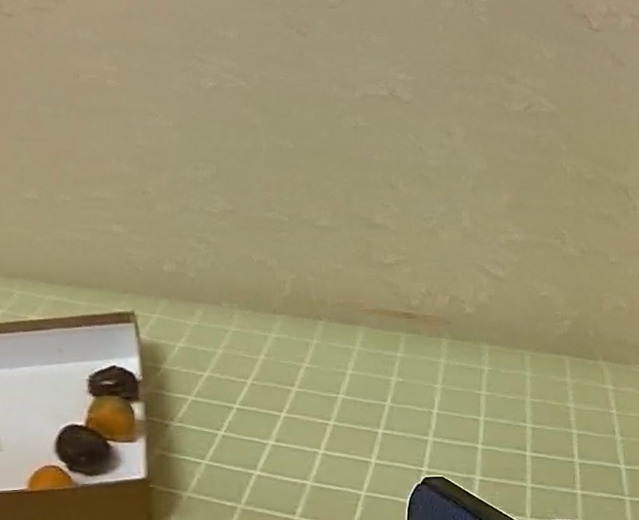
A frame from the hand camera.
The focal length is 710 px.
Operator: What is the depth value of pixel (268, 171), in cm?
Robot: 65.1cm from the camera.
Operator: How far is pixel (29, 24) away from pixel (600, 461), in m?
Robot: approx 0.630m
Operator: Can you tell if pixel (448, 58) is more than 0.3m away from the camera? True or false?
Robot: true
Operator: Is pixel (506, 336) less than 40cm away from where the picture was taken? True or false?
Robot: false
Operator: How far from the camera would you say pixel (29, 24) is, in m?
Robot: I'd estimate 0.634m.
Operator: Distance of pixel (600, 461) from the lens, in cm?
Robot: Looks like 50.6cm.
